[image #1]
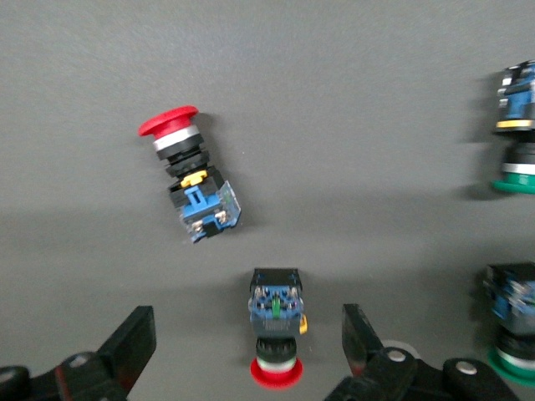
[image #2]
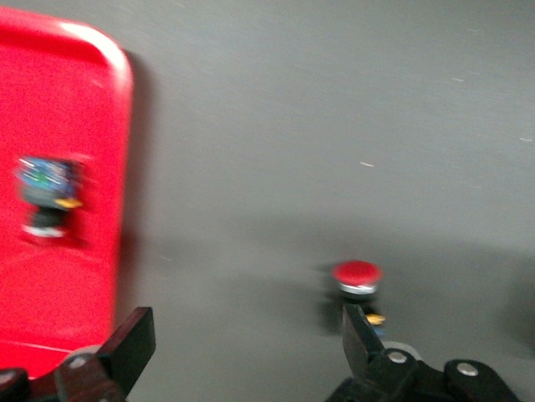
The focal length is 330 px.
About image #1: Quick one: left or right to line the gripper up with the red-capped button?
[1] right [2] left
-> 2
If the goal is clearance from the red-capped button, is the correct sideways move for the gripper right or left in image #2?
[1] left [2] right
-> 1
